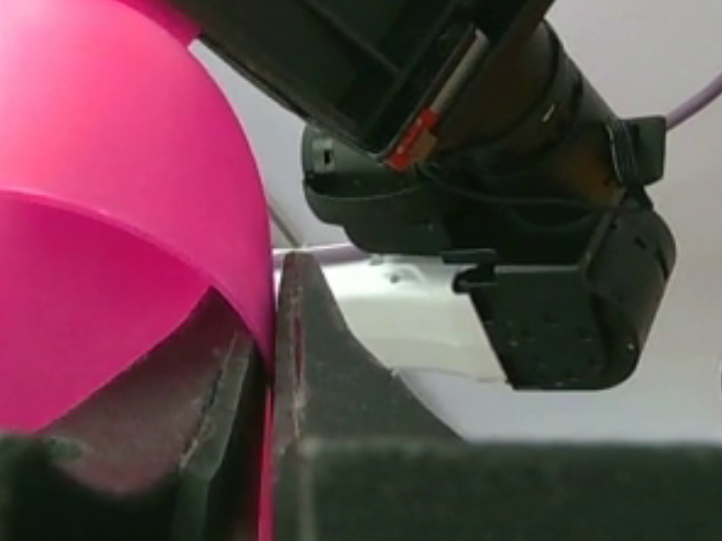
Comparing the surface at [67, 232] and the surface at [564, 74], the more distant object is the surface at [564, 74].
Comparing the surface at [347, 71] and the surface at [457, 222], the more distant object is the surface at [457, 222].
Comparing the surface at [459, 169] and the surface at [167, 430], the more distant object is the surface at [459, 169].
The surface at [513, 291] lies at roughly 0.38 m from the camera.
Straight-line distance, the surface at [459, 169] to the surface at [167, 430]: 0.28 m.
